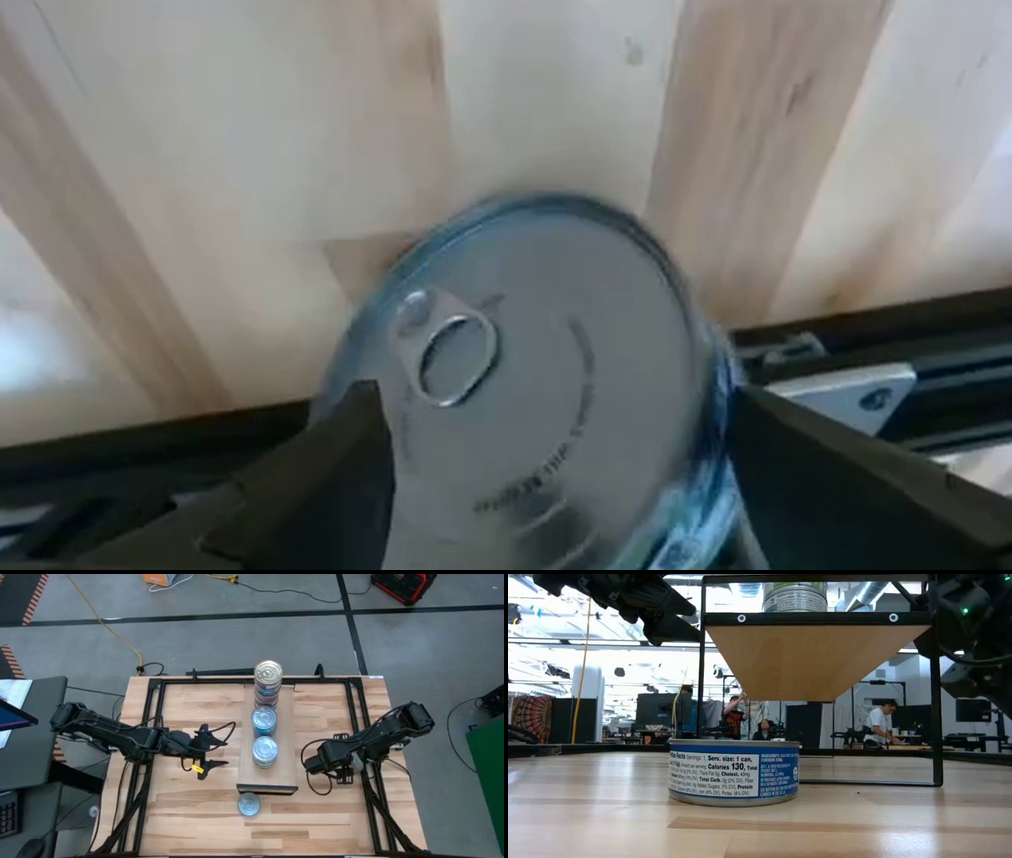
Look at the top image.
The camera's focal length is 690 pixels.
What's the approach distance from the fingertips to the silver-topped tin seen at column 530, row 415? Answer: 0.015 metres
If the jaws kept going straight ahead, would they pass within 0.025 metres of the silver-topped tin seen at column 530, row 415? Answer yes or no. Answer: Yes
